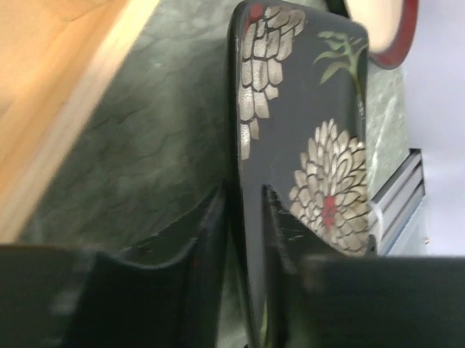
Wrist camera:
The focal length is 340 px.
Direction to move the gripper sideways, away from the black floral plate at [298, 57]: left.
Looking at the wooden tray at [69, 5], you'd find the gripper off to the right in this shot.
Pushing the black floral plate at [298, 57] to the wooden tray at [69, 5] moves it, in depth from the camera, closer
